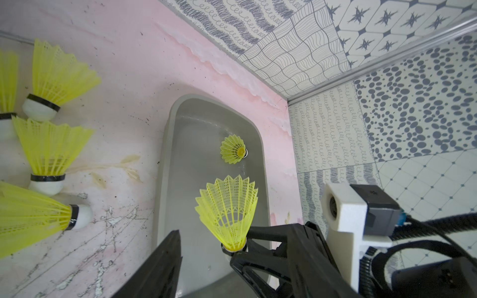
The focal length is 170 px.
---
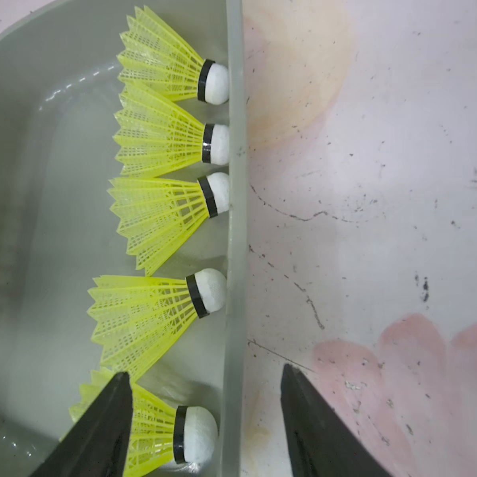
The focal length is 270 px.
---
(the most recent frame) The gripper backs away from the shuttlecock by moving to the right.
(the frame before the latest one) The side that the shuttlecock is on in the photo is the left.
